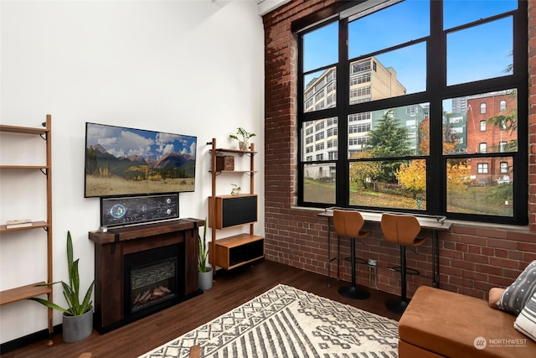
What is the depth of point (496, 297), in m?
2.12
